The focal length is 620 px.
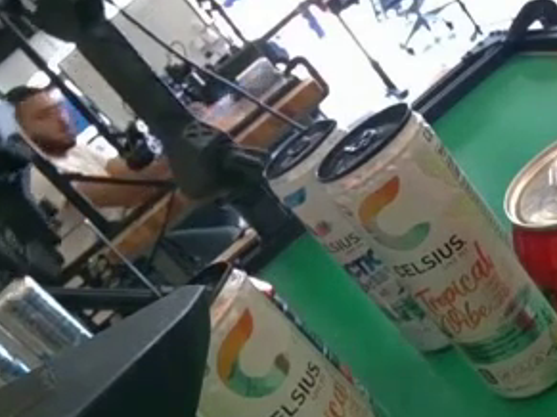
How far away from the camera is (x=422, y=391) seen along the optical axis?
38.3 cm

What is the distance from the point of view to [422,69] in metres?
3.680

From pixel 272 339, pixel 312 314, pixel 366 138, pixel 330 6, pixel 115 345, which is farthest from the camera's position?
pixel 330 6

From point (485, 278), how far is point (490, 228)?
2.4 cm

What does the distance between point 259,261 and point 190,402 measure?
2.241 feet

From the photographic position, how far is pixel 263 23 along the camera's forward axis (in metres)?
3.764

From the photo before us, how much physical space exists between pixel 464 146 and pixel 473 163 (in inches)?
2.09

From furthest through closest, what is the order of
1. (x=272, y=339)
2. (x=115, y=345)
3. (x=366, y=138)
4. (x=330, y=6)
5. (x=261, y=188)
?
(x=330, y=6), (x=261, y=188), (x=366, y=138), (x=272, y=339), (x=115, y=345)

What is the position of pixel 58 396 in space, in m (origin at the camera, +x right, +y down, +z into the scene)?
(-0.023, 0.020, 0.069)

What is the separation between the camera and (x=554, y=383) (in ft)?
1.007

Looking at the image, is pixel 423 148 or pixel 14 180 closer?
pixel 423 148

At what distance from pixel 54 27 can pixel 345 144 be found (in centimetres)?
50.1

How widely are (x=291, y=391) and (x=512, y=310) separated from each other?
119 millimetres

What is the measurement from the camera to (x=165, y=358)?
0.088 meters

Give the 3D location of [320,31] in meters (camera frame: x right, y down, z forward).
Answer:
(0.249, -1.017, 3.588)

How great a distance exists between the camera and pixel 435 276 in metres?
0.285

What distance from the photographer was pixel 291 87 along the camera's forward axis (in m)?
2.089

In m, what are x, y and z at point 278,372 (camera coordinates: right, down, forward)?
(0.000, 0.065, 0.246)

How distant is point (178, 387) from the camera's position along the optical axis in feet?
0.303

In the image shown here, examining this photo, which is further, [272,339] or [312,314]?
[312,314]

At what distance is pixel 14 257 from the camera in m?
0.557

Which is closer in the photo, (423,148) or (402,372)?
(423,148)

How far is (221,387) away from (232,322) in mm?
26
